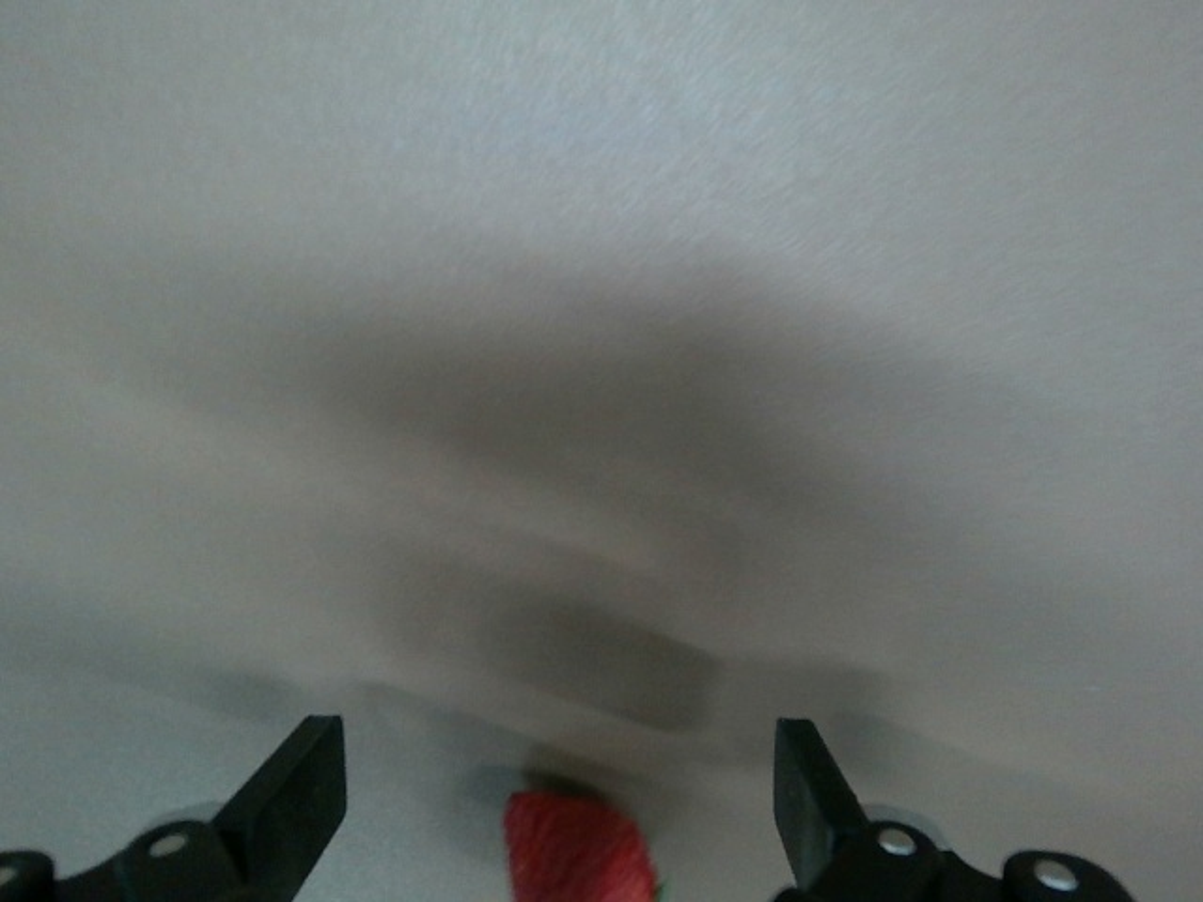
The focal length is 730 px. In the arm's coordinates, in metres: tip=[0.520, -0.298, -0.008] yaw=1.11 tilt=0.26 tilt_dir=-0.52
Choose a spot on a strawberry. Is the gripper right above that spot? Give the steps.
Strawberry: at (574, 850)
Going straight down, the gripper lands at: (561, 734)
Offset right in the image ≈ 0.004 m
Offset up in the image ≈ -0.018 m
Image right, in the arm's axes = (cos(yaw), sin(yaw)) = (cos(1.11), sin(1.11)) = (0.445, 0.896)
Image up, in the arm's axes = (-sin(yaw), cos(yaw)) = (-0.896, 0.445)
Move = offset right × image right + offset up × image up = 0.004 × (0.445, 0.896) + (-0.018) × (-0.896, 0.445) = (0.018, -0.004) m
New position = tip + move = (0.520, -0.298) + (0.018, -0.004) = (0.538, -0.302) m
Length of the move = √(0.018² + (-0.004)²) = 0.018 m
Lined up (within 0.02 m)? 0.018 < 0.02, so yes
